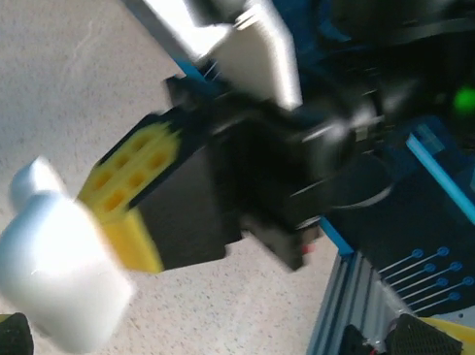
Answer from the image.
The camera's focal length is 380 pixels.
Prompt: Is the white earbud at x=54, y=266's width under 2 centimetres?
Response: no

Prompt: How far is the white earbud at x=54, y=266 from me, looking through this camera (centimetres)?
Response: 10.9

